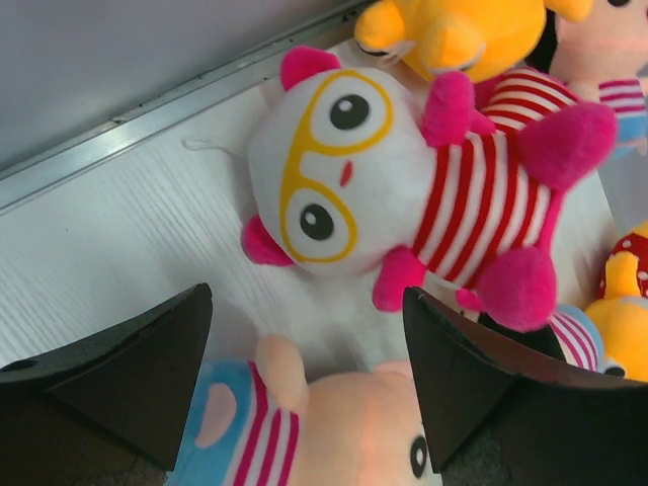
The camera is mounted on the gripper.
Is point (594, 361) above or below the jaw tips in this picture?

Point (594, 361) appears below the jaw tips in the picture.

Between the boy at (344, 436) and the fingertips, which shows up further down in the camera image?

In the camera image, the boy at (344, 436) appears further down.

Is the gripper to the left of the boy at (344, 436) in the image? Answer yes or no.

Yes

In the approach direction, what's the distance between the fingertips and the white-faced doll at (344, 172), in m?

About 0.071 meters along the axis.

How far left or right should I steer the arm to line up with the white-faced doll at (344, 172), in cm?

From here, 1.5 centimeters right.

